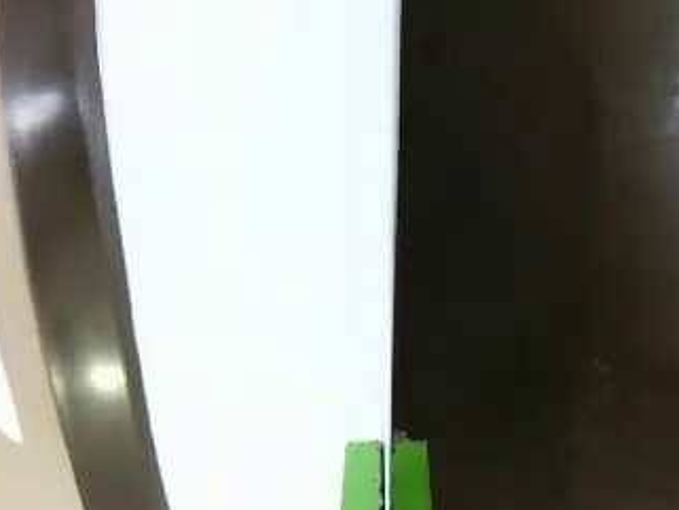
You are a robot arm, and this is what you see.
Query: Would you say the point at column 62, row 119 is behind the point at column 555, row 106, depth-wise, from the camera's view? Write 1 for yes and 0 for no.
Result: 1
Query: Would you say the point at column 301, row 244 is behind the point at column 561, row 259, depth-wise, from the camera's view? Write 1 for yes and 0 for no.
Result: 1
Query: Would you say the point at column 498, row 130 is behind the point at column 246, row 212, depth-wise, from the camera's view? Write 1 for yes and 0 for no.
Result: 0
Query: Does the point at column 485, row 149 lie beyond 11 cm of the camera? Write 1 for yes and 0 for no.
Result: 1
Query: Tell me the distance between the point at column 246, row 212 and the point at column 555, row 106. Answer in cm. Roughly is fine. Leave out the unit.
Result: 10
Query: What's the distance between the point at column 62, row 119 and the point at column 301, row 244 (cm)? Roughly is fine. Leave out the unit.
Result: 12
